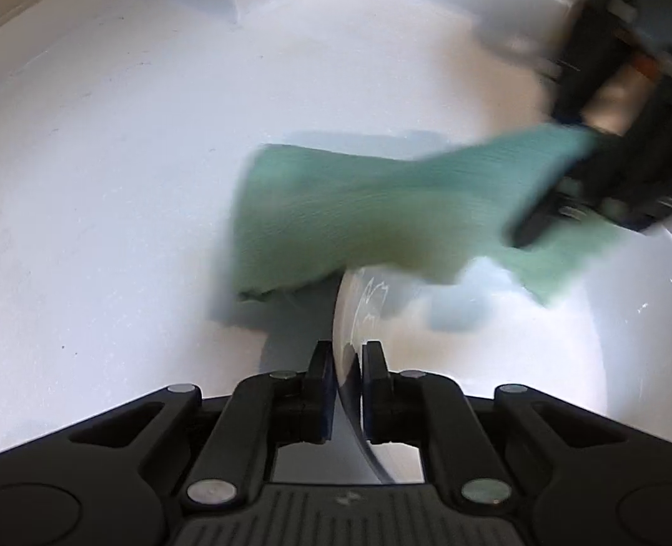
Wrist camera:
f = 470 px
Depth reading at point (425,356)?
approx. 21.3 cm
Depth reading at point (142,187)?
approx. 27.6 cm
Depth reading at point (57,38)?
approx. 37.3 cm
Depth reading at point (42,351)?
approx. 22.0 cm
